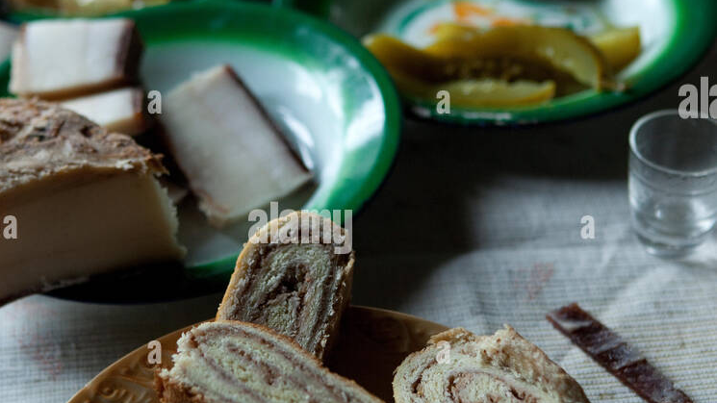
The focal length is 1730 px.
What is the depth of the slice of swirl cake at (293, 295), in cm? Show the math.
Endpoints: (323, 217), (276, 334)
Real size ≈ 5.0 cm
Apparent size = √((323 - 276)² + (334 - 217)²) = 126 px
Distance = focal length · real size / apparent size = 1730 · 5.0 / 126 = 68.7 cm
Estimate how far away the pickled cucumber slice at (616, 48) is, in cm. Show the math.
Endpoints: (590, 40), (641, 40)
Real size ≈ 2.4 cm
Apparent size = 641 - 590 = 51 px
Distance = focal length · real size / apparent size = 1730 · 2.4 / 51 = 81.4 cm
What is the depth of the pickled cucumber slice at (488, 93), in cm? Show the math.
Endpoints: (436, 93), (555, 96)
Real size ≈ 5.4 cm
Apparent size = √((555 - 436)² + (96 - 93)²) = 119 px
Distance = focal length · real size / apparent size = 1730 · 5.4 / 119 = 78.5 cm
